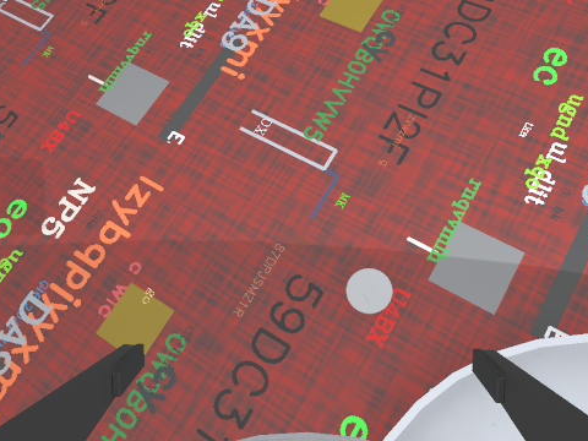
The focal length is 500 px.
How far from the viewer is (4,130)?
320mm

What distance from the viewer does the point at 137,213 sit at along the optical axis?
0.934 feet

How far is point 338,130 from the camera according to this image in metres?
0.283

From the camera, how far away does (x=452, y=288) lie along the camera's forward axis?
243 millimetres

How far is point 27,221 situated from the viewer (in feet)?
0.965

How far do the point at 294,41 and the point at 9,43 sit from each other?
19.9 centimetres

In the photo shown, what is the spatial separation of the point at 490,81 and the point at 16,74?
0.985ft

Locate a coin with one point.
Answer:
[369,290]

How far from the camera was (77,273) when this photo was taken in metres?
0.277

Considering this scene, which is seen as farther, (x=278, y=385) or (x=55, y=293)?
(x=55, y=293)

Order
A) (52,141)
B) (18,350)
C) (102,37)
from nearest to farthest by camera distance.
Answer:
(18,350) < (52,141) < (102,37)

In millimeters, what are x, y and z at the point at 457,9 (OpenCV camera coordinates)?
(98, -127, 300)

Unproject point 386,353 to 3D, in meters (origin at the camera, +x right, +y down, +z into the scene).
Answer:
(0.044, 0.063, 0.237)

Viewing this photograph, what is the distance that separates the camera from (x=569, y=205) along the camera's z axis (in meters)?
0.248

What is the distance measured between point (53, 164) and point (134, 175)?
5.4 centimetres

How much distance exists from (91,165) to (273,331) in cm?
15.0

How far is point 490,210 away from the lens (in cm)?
25.4

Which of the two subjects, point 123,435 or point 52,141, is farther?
point 52,141
